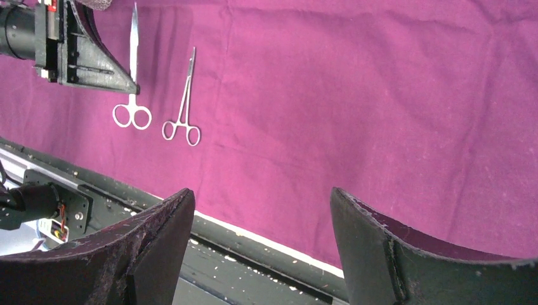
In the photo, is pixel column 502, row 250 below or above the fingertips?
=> below
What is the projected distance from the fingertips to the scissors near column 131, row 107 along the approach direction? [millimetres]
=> 238
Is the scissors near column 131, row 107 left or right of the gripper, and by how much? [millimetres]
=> left by 202
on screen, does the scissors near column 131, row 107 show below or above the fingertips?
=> above
